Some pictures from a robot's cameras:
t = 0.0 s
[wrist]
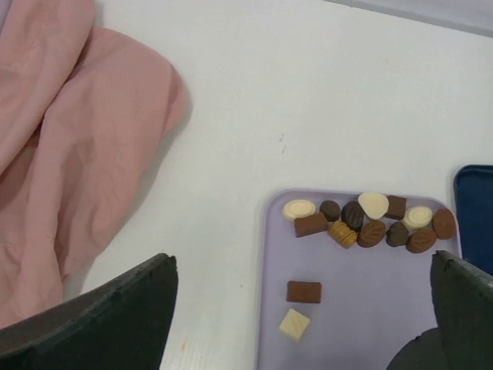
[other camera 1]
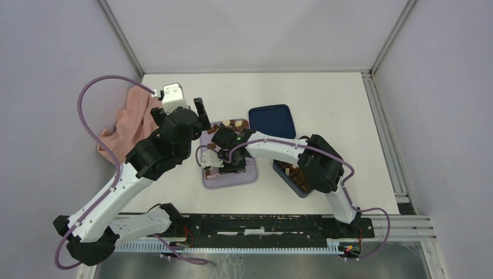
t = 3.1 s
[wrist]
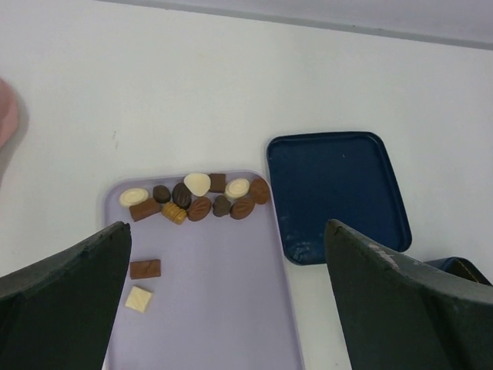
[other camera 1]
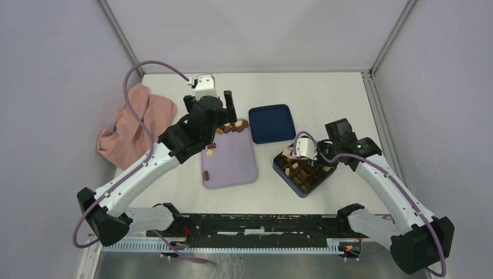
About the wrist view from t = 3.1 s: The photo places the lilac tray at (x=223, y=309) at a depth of 16in.
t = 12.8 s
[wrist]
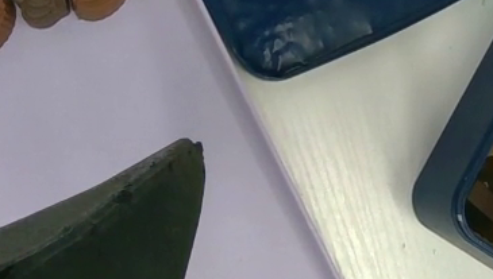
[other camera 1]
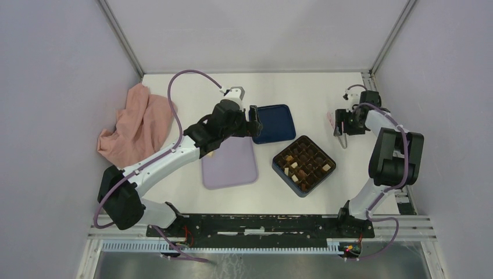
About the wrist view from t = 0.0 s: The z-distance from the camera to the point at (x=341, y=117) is 21in.
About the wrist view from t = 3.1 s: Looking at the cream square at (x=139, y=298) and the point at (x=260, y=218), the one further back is the point at (x=260, y=218).
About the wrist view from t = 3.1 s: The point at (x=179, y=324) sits 15in from the camera.
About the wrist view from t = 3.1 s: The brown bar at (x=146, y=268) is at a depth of 15in.
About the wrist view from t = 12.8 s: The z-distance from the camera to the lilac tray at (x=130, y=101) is 13in.
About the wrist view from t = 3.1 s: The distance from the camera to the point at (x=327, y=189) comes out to 19in.
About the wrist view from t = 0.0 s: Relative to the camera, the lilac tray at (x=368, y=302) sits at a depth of 17in.
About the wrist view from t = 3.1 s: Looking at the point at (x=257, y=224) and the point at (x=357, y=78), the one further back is the point at (x=357, y=78).
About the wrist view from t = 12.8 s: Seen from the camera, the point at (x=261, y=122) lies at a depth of 13in.
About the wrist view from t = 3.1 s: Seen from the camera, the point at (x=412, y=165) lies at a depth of 21in.
